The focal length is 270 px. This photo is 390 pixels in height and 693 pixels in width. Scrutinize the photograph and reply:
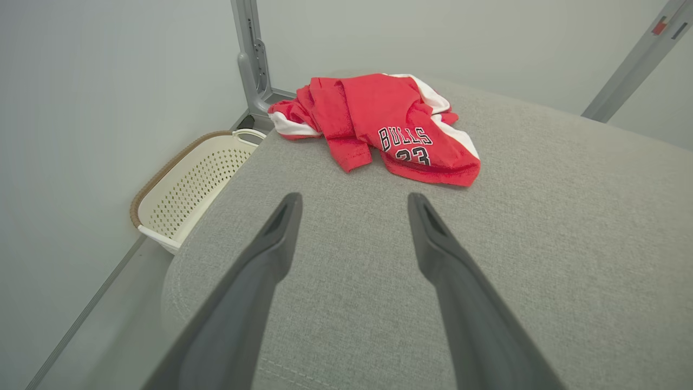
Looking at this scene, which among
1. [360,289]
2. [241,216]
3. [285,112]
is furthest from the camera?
[285,112]

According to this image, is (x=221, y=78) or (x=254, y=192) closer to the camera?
(x=254, y=192)

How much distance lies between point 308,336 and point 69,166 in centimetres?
43.4

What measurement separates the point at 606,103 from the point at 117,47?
42.40 inches

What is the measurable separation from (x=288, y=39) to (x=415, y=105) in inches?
25.81

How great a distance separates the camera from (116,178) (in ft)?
1.468

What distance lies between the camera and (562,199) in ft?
0.943

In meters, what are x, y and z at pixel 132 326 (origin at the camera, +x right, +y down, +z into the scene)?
(-0.401, 0.265, 0.478)

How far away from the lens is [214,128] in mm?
704

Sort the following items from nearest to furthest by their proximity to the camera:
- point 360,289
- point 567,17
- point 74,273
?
point 360,289
point 74,273
point 567,17

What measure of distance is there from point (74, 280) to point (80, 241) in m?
0.065

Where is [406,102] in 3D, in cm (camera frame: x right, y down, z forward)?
(7.4, -10.3, 32.2)

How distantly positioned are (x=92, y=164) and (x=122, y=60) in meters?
0.175

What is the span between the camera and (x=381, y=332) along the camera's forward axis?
20.8cm

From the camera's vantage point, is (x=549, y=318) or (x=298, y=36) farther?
(x=298, y=36)

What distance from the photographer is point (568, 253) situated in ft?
0.812

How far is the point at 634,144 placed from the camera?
38.2 cm

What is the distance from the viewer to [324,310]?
21.5cm

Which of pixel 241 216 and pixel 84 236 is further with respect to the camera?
pixel 84 236

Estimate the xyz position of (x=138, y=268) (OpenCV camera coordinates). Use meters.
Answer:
(-0.423, 0.169, 0.524)

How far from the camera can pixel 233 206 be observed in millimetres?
280

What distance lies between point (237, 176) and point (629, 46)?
2.870 feet

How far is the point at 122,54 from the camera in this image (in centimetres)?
40.9
